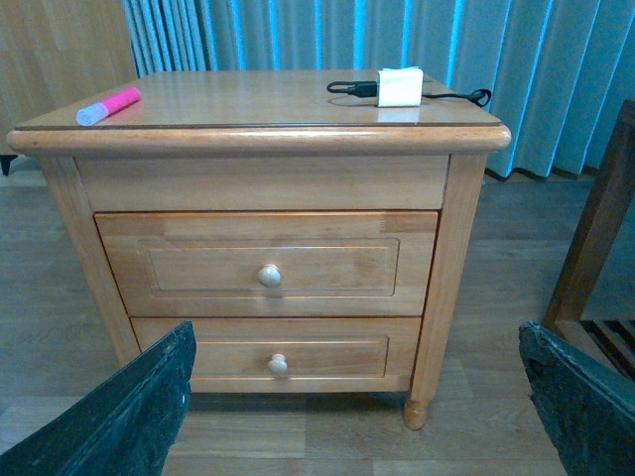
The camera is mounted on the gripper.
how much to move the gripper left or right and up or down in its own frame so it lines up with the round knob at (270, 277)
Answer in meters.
It's 0.062 m to the left and 0.183 m down.

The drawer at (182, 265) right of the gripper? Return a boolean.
False

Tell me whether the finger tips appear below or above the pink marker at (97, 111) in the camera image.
The finger tips appear below the pink marker at (97, 111) in the camera image.

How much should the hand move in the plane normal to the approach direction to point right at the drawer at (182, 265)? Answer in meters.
The in-plane displacement from the gripper axis to the drawer at (182, 265) amounts to 0.165 m to the left and 0.179 m down.

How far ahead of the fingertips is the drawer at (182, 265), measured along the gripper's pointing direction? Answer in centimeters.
30.2 cm in the pointing direction.

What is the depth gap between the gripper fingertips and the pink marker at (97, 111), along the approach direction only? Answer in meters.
Around 0.320 m forward.

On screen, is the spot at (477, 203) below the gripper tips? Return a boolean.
False.

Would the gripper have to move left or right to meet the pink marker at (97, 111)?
Should be left.

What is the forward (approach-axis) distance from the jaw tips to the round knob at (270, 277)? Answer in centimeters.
That'd be 28.5 cm.

